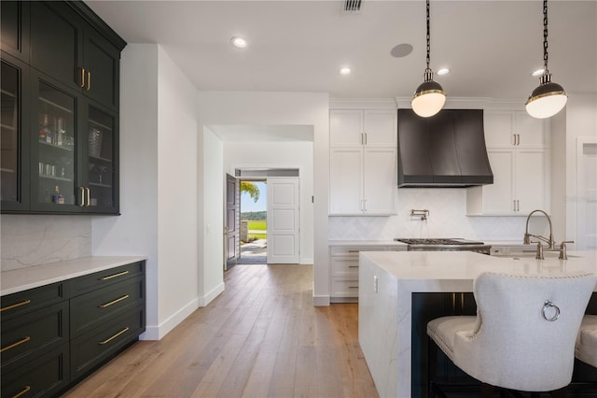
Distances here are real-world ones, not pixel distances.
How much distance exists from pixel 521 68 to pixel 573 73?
0.75 metres

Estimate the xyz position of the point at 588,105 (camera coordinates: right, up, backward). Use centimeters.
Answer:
(409, 133, -388)

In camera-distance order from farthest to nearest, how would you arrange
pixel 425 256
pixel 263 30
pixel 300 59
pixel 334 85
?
pixel 334 85, pixel 300 59, pixel 263 30, pixel 425 256

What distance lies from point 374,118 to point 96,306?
12.6 feet

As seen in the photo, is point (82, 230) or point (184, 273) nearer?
point (82, 230)

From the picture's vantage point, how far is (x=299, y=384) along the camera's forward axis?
198 cm

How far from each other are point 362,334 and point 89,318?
6.98 feet

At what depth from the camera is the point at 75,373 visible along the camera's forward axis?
1.89 meters

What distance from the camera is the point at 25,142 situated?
1.76 meters

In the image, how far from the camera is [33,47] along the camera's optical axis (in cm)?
183

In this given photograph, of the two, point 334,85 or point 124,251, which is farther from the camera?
point 334,85

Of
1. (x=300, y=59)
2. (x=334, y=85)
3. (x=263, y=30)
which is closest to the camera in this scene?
(x=263, y=30)

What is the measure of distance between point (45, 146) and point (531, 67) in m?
4.78

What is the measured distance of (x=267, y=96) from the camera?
380 cm

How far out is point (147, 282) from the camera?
2.67 metres

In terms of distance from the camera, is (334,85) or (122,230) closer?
(122,230)

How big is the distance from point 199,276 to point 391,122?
343 centimetres

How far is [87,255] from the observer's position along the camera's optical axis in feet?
8.52

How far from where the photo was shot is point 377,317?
181 centimetres

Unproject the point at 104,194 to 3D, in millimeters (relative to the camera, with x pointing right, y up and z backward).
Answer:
(-1766, 38, -2504)

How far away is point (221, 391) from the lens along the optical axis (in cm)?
191

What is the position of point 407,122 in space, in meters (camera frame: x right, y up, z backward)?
(1.56, 1.09, -3.95)

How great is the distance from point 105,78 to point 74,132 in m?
0.67
